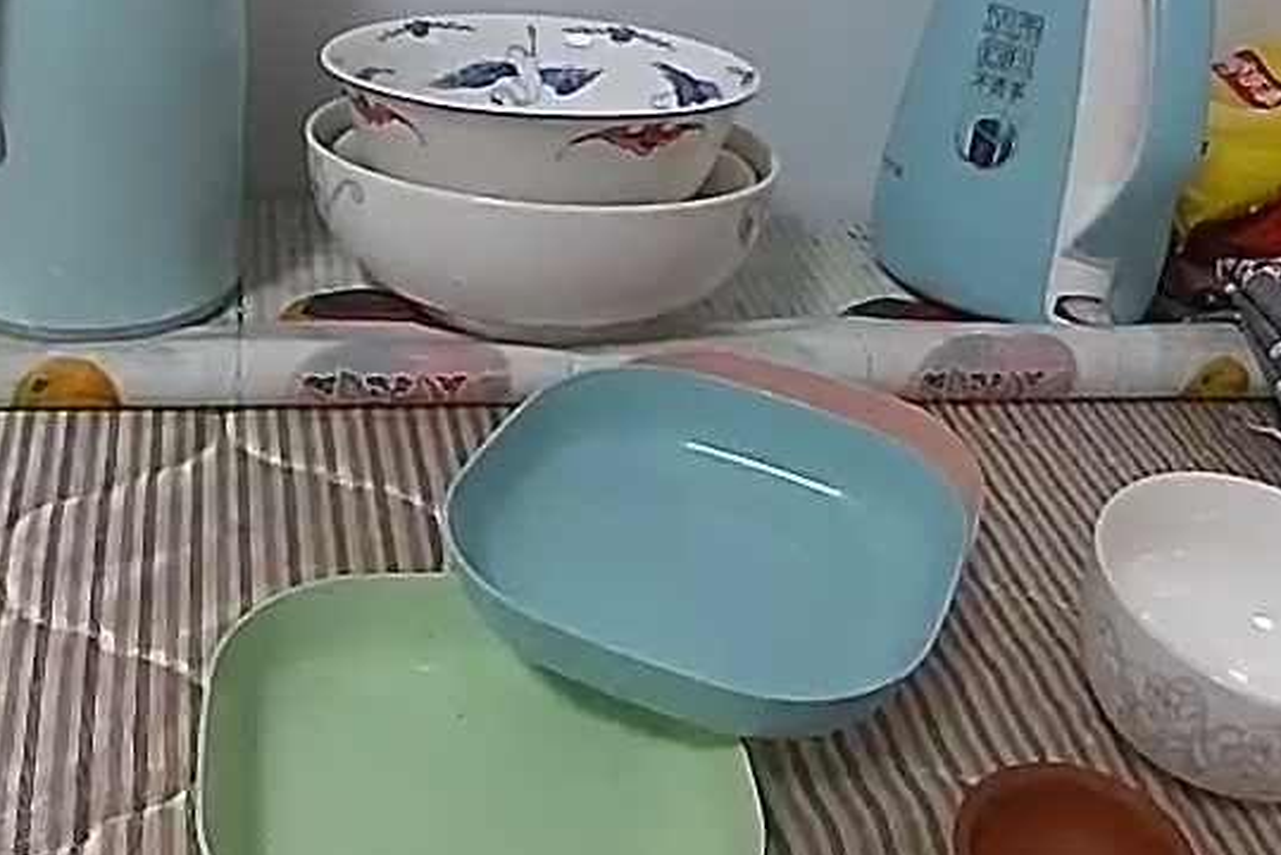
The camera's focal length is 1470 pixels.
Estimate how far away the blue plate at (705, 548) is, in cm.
42.2
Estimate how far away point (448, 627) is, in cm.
42.7
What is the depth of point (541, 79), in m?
0.664
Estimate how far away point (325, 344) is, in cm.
53.8
